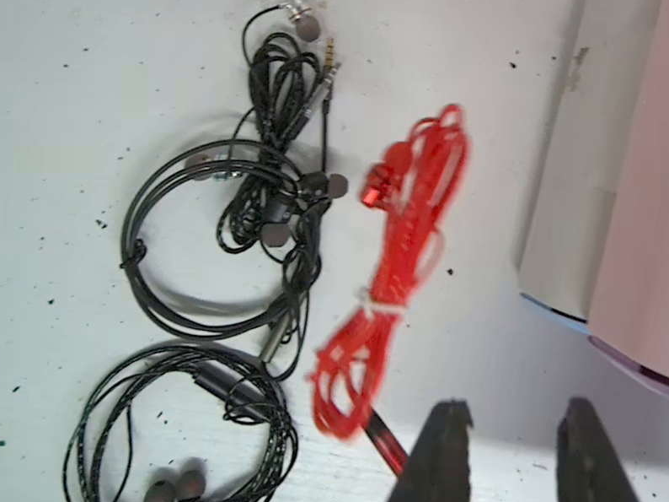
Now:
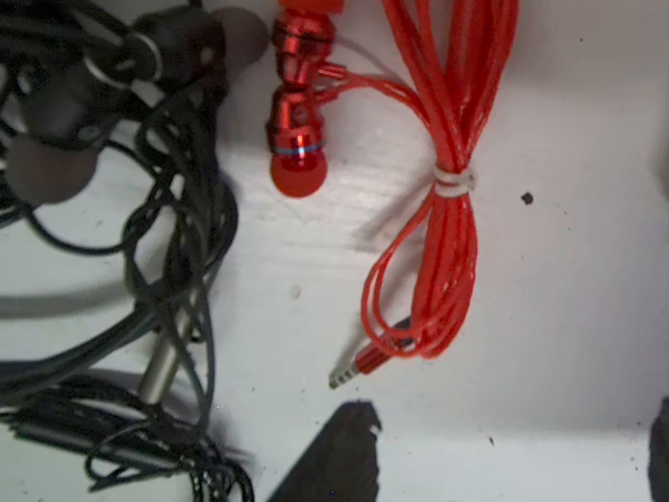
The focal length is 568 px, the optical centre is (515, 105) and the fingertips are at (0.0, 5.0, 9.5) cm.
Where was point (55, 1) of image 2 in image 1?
[282, 163]
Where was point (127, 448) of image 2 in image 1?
[246, 401]
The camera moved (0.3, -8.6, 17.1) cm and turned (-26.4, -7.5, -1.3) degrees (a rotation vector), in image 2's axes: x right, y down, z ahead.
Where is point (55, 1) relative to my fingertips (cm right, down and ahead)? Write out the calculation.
Match in image 1: (282, 163)
Lens distortion: small
Corrected for the turn = (282, 163) rotated by (26.4, 7.5, 1.3) degrees = (356, -110)
Shift in x = 356 - 55 = 301 px
Pixels from centre = 356 - 515 = -159 px
Depth = (focal length · move right - pixels from centre · move ahead) / shift = (568 · 0.3 - (-159) · 17.1) / 301 = (170.4 - (-2718.9)) / 301 = 2889.3 / 301 = 9.6 cm
Right of the camera ≈ -7.8 cm
Down from the camera ≈ -1.6 cm
Offset = (right, down, depth) - fingertips = (-7.8, -1.6, 9.6) - (0.0, 5.0, 9.5) = (-7.8, -6.6, 0.1) cm
Would closing now pinch that exact spot? no
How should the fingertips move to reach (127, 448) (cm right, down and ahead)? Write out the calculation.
Match in image 1: (246, 401)
Lens distortion: small
Corrected for the turn = (246, 401) rotated by (26.4, 7.5, 1.3) degrees = (354, 105)
Shift in y = 105 - 448 = -343 px
Pixels from centre = 105 - 105 = 0 px
Depth = (focal length · move down - pixels from centre · move ahead) / shift = (568 · (-8.6) - 0 · 17.1) / (-343) = (-4884.8 - 0) / (-343) = -4884.8 / (-343) = 14.2 cm
Right of the camera ≈ -9.7 cm
Down from the camera ≈ 8.0 cm
Offset = (right, down, depth) - fingertips = (-9.7, 8.0, 14.2) - (0.0, 5.0, 9.5) = (-9.7, 3.0, 4.7) cm
Would closing now pinch that exact spot? no
